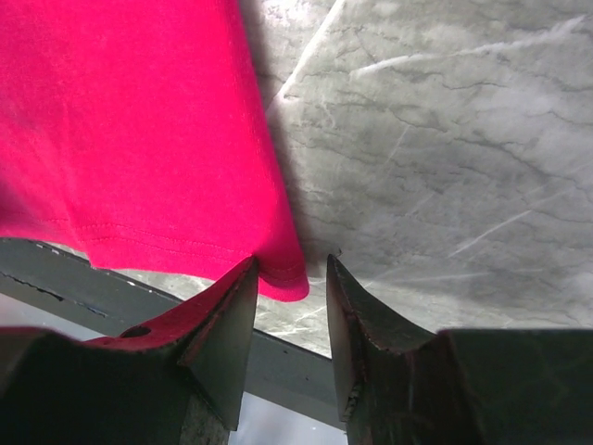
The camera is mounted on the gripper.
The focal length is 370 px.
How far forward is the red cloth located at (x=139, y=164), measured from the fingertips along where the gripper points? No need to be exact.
That'd be 2 centimeters.

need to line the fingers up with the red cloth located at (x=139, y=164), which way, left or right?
For the red cloth located at (x=139, y=164), it's left.

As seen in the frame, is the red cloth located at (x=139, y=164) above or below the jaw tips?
The red cloth located at (x=139, y=164) appears above the jaw tips in the frame.

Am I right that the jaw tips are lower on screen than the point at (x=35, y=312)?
No.

